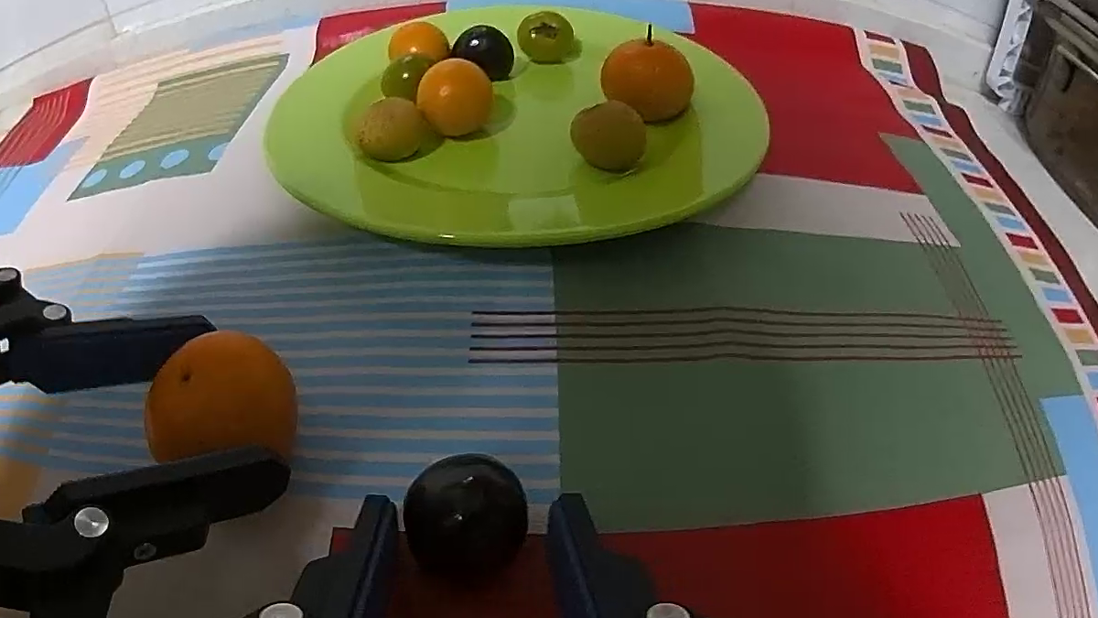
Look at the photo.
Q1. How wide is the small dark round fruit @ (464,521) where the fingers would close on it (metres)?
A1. about 0.026 m

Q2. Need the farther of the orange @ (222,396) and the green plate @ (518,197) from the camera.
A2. the green plate

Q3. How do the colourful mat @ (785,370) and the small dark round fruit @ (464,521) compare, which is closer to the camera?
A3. the small dark round fruit

